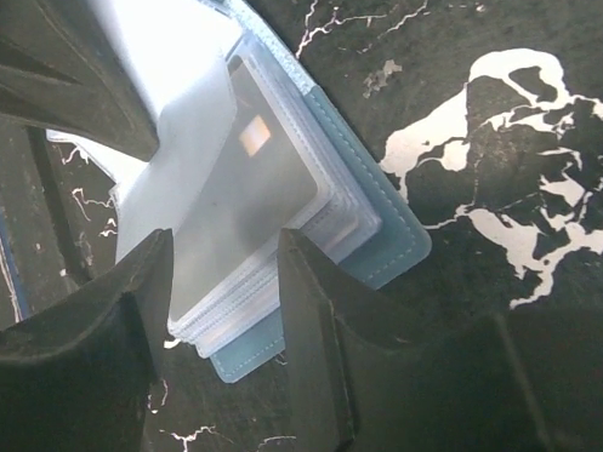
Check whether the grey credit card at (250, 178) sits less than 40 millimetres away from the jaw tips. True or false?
True
